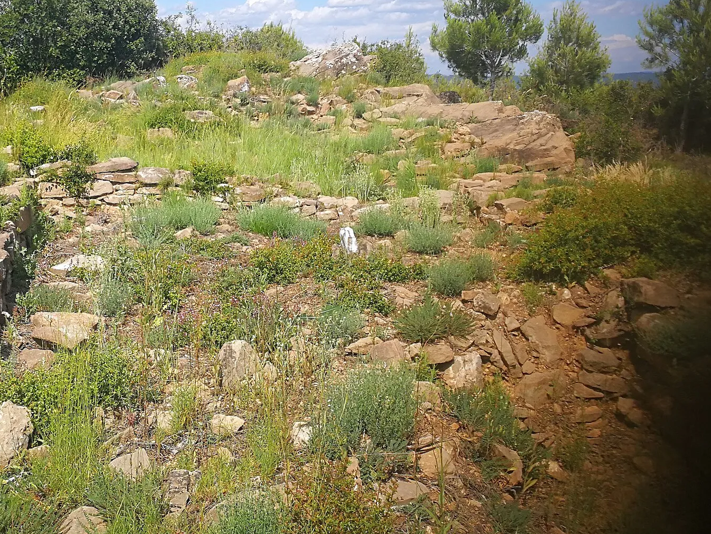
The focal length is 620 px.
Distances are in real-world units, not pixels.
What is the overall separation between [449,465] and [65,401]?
251 centimetres

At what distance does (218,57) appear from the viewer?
52.4ft

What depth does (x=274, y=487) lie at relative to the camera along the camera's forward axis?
11.6 feet

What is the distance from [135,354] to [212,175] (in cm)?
380

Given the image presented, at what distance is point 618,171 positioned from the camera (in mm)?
3806

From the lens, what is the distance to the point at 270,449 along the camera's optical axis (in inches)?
149

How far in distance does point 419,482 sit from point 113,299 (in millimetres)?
3026

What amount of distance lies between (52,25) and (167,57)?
10.5 ft

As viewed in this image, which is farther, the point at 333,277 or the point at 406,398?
the point at 333,277

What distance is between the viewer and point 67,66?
14.2 metres

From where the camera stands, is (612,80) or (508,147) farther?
(508,147)

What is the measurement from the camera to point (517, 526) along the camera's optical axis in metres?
3.45

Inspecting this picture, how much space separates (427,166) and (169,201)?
361 centimetres

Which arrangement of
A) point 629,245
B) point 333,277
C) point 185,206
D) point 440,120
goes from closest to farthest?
point 629,245 → point 333,277 → point 185,206 → point 440,120

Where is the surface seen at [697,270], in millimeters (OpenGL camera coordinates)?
(960, -10, -1791)

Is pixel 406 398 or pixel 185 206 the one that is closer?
pixel 406 398

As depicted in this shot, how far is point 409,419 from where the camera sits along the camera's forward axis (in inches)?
157

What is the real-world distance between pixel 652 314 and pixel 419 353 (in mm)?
2356

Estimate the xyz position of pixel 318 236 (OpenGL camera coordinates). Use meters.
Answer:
(-0.42, 0.33, -6.72)

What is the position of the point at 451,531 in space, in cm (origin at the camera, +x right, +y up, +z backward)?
(52, -144, -341)

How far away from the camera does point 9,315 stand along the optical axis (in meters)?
4.99

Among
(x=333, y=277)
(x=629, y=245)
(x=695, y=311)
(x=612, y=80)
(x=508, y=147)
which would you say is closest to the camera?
(x=695, y=311)

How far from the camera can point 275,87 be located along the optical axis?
580 inches
